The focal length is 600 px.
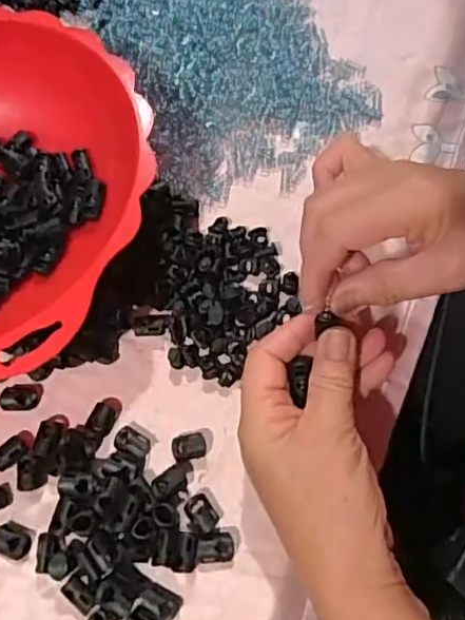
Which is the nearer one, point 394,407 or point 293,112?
point 394,407

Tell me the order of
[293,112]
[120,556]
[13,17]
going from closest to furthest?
[120,556] < [13,17] < [293,112]

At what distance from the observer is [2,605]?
0.356 metres

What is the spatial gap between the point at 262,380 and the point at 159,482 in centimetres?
9.1

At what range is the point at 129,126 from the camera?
373 mm

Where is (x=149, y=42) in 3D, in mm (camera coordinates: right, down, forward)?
(-65, -209, 442)

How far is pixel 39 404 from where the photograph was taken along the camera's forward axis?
1.248 feet

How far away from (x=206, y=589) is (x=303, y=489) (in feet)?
0.322

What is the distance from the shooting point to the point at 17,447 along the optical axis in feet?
1.205

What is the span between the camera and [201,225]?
0.412 meters

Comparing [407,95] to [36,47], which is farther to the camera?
[407,95]

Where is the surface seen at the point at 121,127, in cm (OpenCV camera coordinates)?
(-7.2, -12.0, 37.8)

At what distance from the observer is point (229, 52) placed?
0.441 m

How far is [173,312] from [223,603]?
162 millimetres

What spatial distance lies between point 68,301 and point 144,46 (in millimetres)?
233

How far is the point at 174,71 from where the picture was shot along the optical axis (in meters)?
0.430

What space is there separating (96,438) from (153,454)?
35 mm

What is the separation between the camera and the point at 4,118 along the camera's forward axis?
41.6 cm

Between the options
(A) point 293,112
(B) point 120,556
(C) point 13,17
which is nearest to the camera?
(B) point 120,556

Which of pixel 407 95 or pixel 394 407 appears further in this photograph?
pixel 407 95

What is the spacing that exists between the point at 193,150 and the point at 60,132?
9.4 centimetres

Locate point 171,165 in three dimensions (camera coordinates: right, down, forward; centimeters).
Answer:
(-4.4, -10.5, 41.7)

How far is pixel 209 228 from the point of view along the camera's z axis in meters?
0.404
